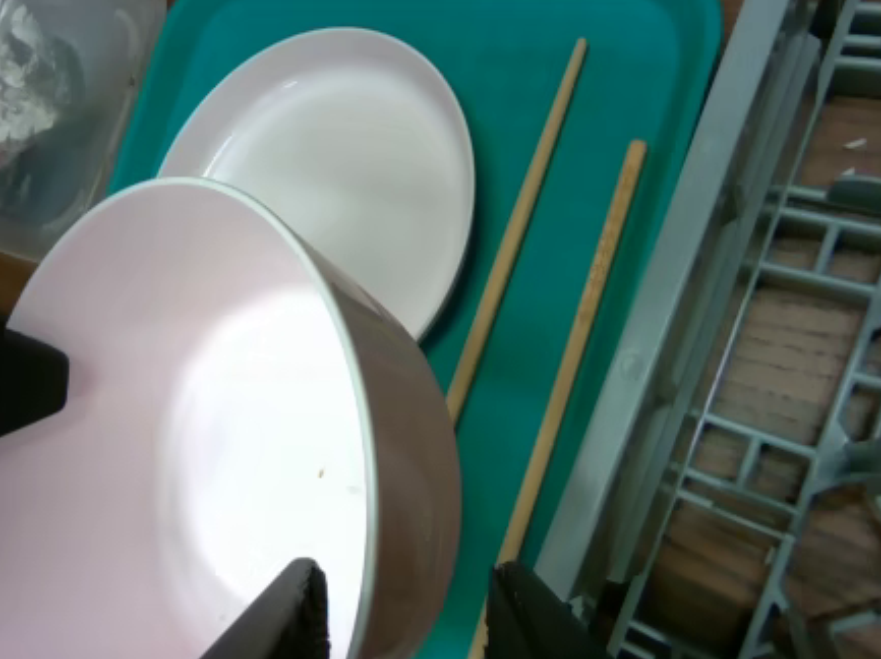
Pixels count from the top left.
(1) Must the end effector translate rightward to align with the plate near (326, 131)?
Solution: No.
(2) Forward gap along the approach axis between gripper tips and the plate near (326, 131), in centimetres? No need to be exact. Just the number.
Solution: 26
